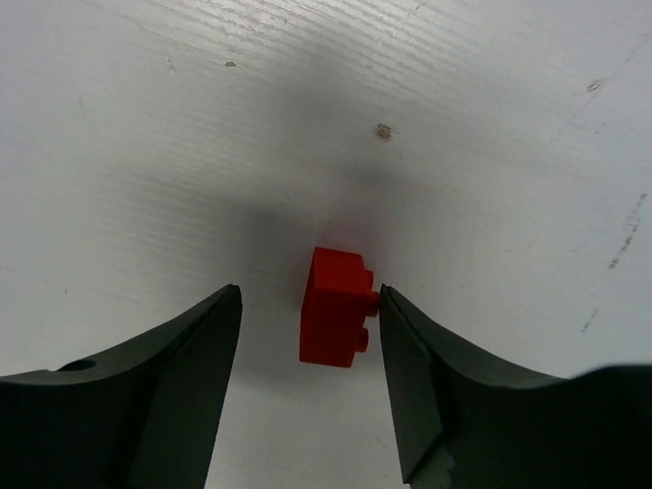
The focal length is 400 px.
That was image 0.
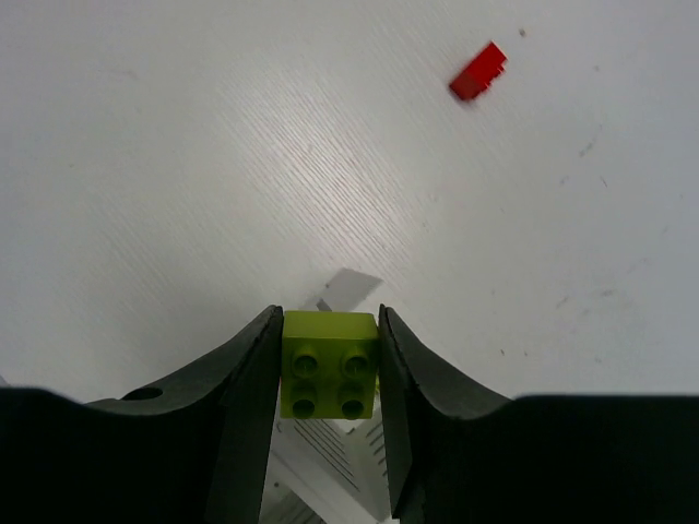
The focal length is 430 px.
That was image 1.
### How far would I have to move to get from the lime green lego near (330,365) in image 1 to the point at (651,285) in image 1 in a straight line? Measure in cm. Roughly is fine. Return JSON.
{"answer_cm": 37}

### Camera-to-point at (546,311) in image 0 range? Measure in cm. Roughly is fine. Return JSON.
{"answer_cm": 18}

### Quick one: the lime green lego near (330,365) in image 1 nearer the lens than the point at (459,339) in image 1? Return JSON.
{"answer": true}

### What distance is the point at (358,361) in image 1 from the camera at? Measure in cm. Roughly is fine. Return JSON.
{"answer_cm": 13}

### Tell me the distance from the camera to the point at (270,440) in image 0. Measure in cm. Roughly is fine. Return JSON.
{"answer_cm": 20}

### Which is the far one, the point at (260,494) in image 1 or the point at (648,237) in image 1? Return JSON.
{"answer": "point at (648,237) in image 1"}

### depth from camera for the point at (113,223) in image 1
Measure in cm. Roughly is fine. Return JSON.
{"answer_cm": 31}

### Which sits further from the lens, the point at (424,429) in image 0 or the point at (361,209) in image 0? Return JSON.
{"answer": "point at (361,209) in image 0"}

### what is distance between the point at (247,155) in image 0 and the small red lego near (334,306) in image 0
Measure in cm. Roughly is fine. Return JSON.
{"answer_cm": 6}

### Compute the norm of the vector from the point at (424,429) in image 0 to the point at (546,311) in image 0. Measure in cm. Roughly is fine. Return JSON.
{"answer_cm": 12}

